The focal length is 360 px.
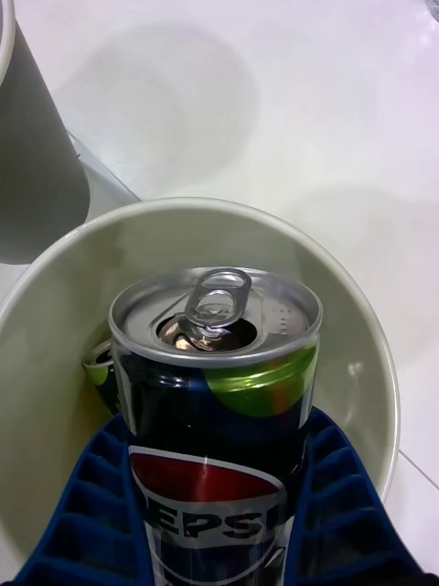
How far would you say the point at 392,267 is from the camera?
427 millimetres

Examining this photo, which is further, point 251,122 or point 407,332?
point 251,122

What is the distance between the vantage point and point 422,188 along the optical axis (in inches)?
17.60

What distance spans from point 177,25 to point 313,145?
0.24 m

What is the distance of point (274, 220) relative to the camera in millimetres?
195

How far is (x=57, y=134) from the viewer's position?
0.30 meters

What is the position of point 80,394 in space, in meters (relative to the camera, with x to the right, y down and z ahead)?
(-0.100, 0.073, 0.265)

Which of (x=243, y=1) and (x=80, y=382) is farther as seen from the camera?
(x=243, y=1)

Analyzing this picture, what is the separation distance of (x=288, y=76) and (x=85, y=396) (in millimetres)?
455

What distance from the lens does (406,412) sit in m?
0.39

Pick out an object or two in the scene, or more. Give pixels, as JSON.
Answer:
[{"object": "can", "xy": [215, 366]}]

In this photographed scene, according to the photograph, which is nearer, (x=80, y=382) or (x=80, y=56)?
(x=80, y=382)

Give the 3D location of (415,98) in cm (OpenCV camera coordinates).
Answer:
(26.6, -26.3, 47.3)

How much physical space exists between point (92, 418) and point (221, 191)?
0.943ft

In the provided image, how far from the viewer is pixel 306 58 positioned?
472mm

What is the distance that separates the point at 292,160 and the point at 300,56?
0.504 ft

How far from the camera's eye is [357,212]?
0.44 metres

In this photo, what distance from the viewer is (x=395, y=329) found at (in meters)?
0.41
